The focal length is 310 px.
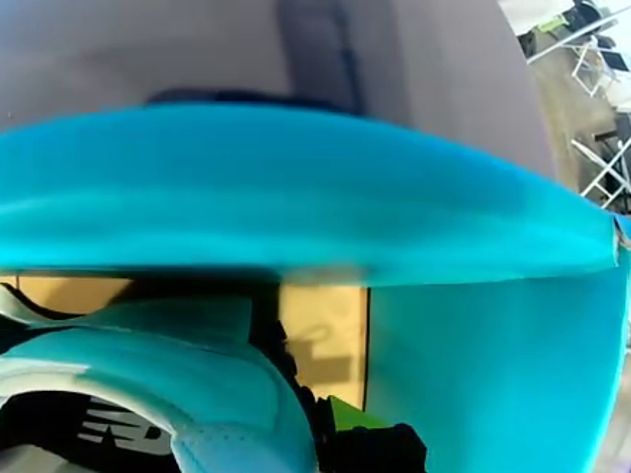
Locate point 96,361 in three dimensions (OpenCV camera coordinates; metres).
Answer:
(-0.054, 0.029, 0.056)

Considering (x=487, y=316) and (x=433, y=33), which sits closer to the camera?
(x=487, y=316)

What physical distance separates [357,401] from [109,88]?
25.2 centimetres

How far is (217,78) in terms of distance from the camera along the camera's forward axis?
16.6cm

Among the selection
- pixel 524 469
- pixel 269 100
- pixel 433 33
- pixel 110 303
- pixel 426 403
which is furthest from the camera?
pixel 433 33

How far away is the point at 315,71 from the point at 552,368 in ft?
0.657

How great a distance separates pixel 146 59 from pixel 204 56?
0.131ft

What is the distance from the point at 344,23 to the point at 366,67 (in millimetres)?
47

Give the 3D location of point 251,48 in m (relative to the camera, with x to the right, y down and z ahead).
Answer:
(-0.040, -0.128, 0.174)

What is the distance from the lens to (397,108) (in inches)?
7.70

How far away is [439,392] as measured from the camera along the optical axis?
0.320 feet

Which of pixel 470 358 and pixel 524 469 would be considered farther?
pixel 470 358

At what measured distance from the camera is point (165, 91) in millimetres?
157

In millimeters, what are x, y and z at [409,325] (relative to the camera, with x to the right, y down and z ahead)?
(42, 38, 125)

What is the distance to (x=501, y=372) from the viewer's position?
70 millimetres

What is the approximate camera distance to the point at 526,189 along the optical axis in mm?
35

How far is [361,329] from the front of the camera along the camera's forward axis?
0.544ft

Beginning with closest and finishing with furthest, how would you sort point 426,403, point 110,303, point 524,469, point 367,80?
point 524,469 < point 426,403 < point 110,303 < point 367,80

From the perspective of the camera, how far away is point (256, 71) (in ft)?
0.567

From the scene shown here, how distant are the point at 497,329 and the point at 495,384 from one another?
0.017m

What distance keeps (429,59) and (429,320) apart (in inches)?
8.50

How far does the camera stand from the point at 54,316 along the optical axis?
0.120m

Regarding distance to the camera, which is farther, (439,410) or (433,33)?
(433,33)
